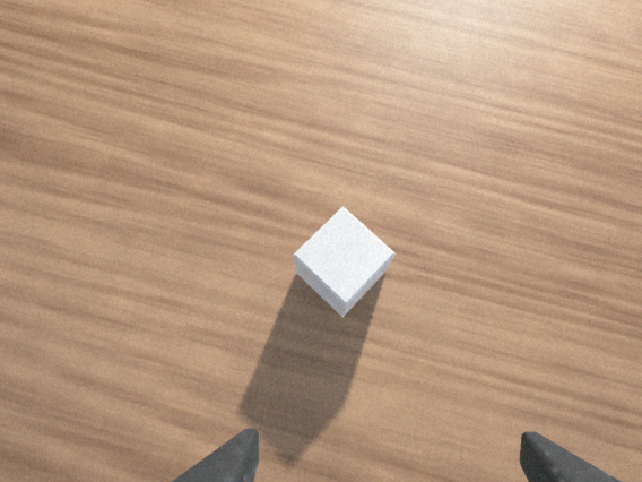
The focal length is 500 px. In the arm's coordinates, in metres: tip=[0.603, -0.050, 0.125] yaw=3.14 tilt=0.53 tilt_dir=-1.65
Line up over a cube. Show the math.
Cube: at (343, 260)
Where the gripper would land: (344, 420)
Error right in the picture ~ -0.004 m
Error up in the picture ~ 0.079 m
Picture right, in the arm's axes = (cos(yaw), sin(yaw)) = (cos(3.14), sin(3.14)) = (-1.000, 0.002)
Picture up, in the arm's axes = (-sin(yaw), cos(yaw)) = (-0.002, -1.000)
Move = error right * picture right + error up * picture up = -0.004 * (-1.000, 0.002) + 0.079 * (-0.002, -1.000) = (0.004, -0.079) m
Goal = tip + move = (0.603, -0.050) + (0.004, -0.079) = (0.607, -0.129) m
Length of the move = sqrt(0.004**2 + (-0.079)**2) = 0.079 m
Lined up already (within 0.02 m)? 0.079 >= 0.02, so no
